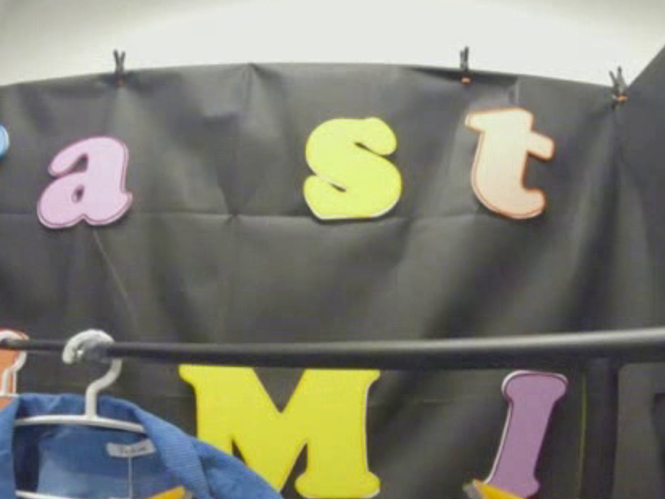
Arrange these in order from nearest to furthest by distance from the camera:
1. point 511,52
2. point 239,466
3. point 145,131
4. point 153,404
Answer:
1. point 239,466
2. point 153,404
3. point 145,131
4. point 511,52

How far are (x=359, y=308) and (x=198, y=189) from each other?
410 mm

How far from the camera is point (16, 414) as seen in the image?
408mm

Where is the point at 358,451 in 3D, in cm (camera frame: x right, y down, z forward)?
(4.6, 39.9, 83.9)

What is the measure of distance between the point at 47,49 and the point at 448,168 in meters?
1.661

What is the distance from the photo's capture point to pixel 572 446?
2.854ft

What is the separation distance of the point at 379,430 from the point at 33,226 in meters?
0.817

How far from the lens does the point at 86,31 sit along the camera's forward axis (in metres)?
1.713

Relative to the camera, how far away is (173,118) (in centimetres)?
104.6

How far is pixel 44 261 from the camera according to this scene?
906 millimetres

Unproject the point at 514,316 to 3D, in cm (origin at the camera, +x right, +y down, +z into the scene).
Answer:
(35.4, 14.2, 95.1)

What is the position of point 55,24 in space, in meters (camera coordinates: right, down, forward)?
(-1.121, -1.078, 1.724)

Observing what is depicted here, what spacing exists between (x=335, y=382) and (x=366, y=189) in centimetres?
42.4

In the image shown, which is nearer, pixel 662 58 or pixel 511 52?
pixel 662 58

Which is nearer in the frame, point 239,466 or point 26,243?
point 239,466

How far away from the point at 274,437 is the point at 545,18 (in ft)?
6.289

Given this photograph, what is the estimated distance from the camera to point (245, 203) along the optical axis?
3.245 feet

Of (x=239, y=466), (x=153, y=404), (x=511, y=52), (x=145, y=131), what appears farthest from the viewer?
(x=511, y=52)

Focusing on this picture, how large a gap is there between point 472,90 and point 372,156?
13.26 inches

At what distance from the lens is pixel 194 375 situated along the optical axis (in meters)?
0.852

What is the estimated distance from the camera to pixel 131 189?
976mm

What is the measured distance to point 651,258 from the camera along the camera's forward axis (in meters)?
0.958

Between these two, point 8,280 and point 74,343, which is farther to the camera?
point 8,280
